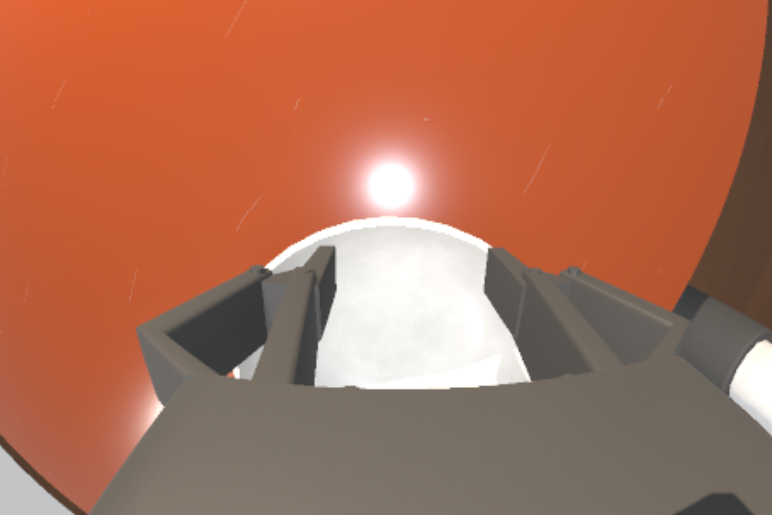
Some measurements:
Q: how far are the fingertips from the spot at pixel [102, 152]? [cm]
22.0 cm.
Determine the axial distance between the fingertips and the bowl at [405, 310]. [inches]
1.9 in.
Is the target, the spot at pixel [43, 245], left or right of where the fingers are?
Left.
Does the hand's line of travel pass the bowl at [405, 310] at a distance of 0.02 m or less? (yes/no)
No.
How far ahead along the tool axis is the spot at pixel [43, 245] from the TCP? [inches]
2.4 in.
